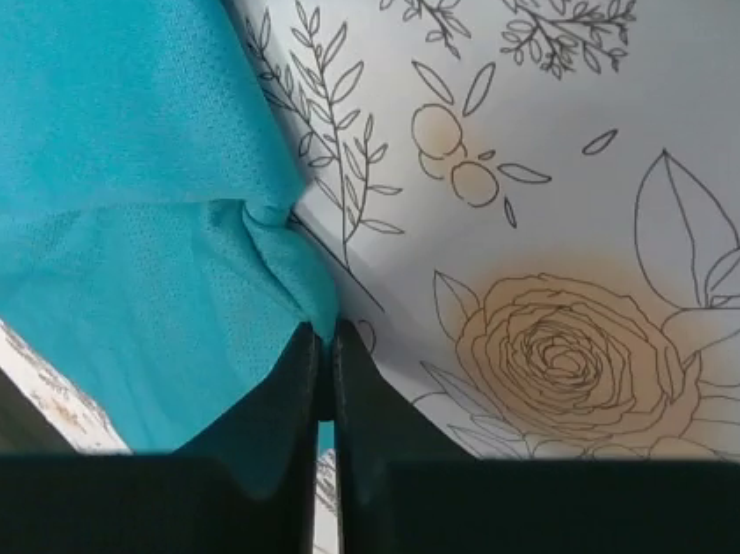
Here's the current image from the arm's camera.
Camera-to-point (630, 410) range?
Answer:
12.4 centimeters
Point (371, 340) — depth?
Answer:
14.9 centimeters
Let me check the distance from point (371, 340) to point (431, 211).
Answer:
3.9 centimeters
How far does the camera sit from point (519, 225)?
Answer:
11.3 centimeters
